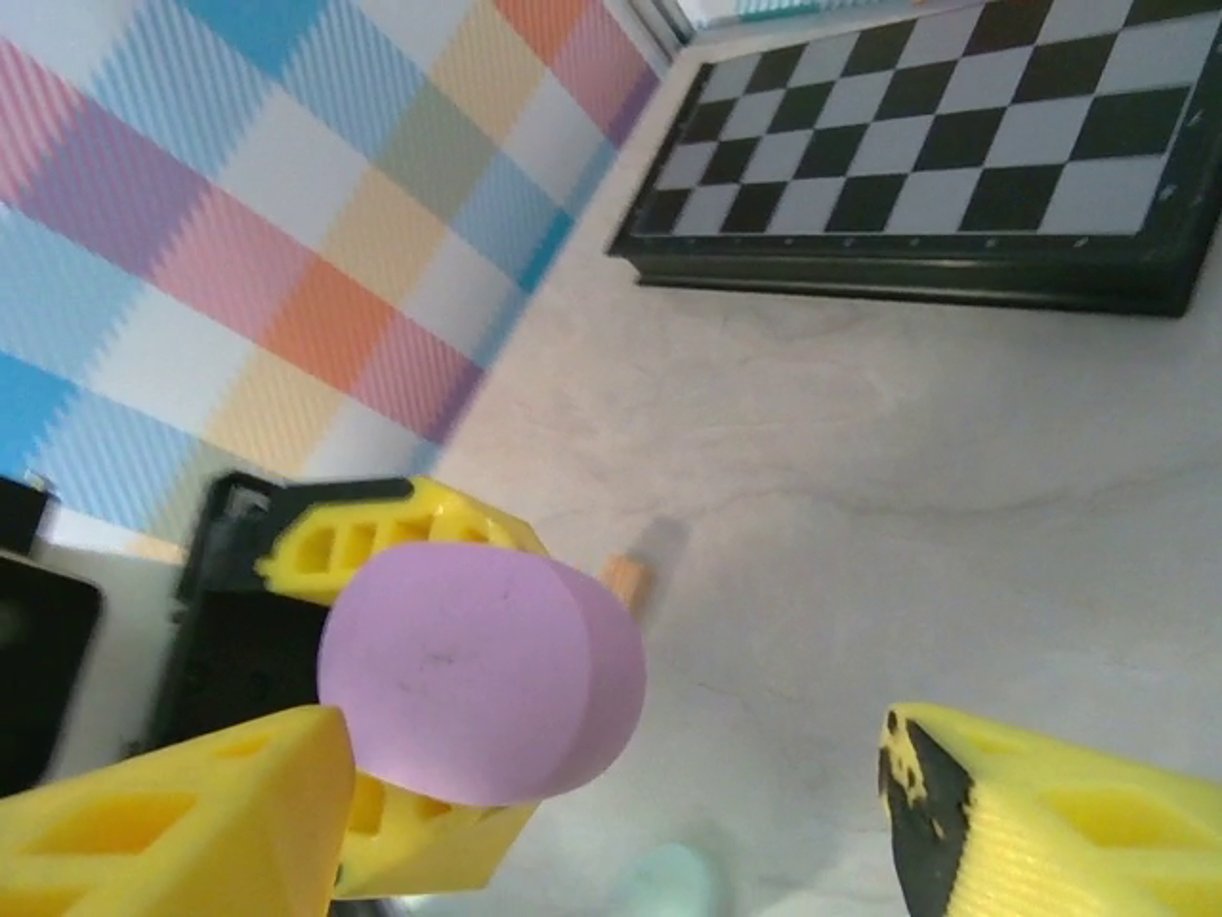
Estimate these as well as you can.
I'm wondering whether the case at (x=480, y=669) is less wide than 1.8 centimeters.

no

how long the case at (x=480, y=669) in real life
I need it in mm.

about 57 millimeters

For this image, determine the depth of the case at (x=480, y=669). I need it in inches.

about 4.5 inches

